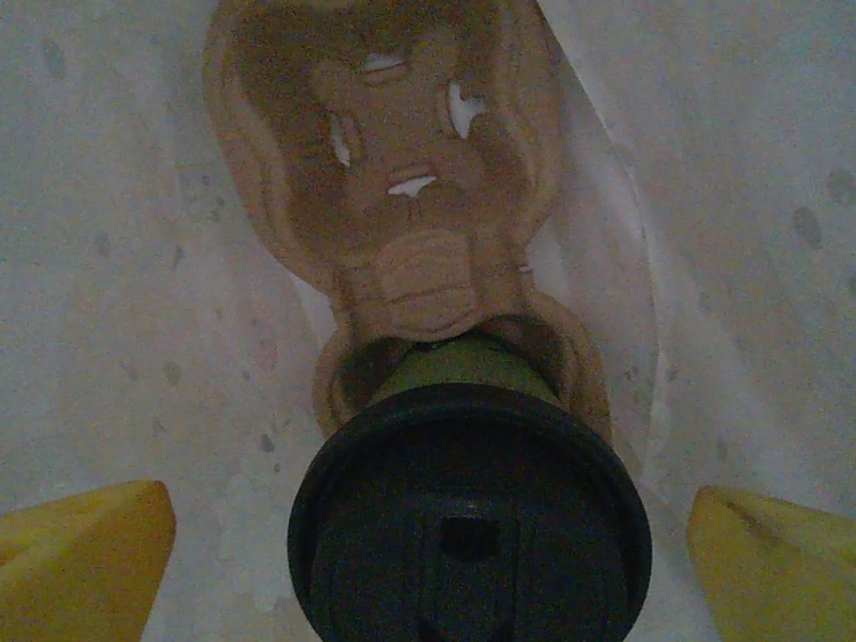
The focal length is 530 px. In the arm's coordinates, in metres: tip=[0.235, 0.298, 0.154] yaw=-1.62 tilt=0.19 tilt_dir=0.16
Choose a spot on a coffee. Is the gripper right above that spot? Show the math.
Coffee: pixel (468, 522)
Spot straight below the gripper: (436, 447)
Gap right in the image ≈ 0.008 m
Gap up in the image ≈ -0.013 m
Image right, in the arm's axes = (cos(yaw), sin(yaw)) = (cos(-1.62), sin(-1.62)) = (-0.049, -0.999)
Image up, in the arm's axes = (-sin(yaw), cos(yaw)) = (0.999, -0.049)
Move = gap right × image right + gap up × image up = 0.008 × (-0.049, -0.999) + (-0.013) × (0.999, -0.049) = (-0.013, -0.007) m
Target = tip + move = (0.235, 0.298) + (-0.013, -0.007) = (0.222, 0.291) m
Length of the move = √((-0.013)² + (-0.007)²) = 0.015 m
Lined up (within 0.02 m)? 0.015 < 0.02, so yes
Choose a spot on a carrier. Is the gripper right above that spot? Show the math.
Carrier: pixel (401, 174)
Spot straight below the gripper: (436, 447)
Gap right in the image ≈ -0.017 m
Gap up in the image ≈ 0.057 m
Image right, in the arm's axes = (cos(yaw), sin(yaw)) = (cos(-1.62), sin(-1.62)) = (-0.049, -0.999)
Image up, in the arm's axes = (-sin(yaw), cos(yaw)) = (0.999, -0.049)
Move = gap right × image right + gap up × image up = -0.017 × (-0.049, -0.999) + 0.057 × (0.999, -0.049) = (0.058, 0.014) m
Target = tip + move = (0.235, 0.298) + (0.058, 0.014) = (0.293, 0.312) m
Length of the move = √(0.058² + 0.014²) = 0.060 m
Lined up (within 0.02 m)? 0.060 ≥ 0.02, so no
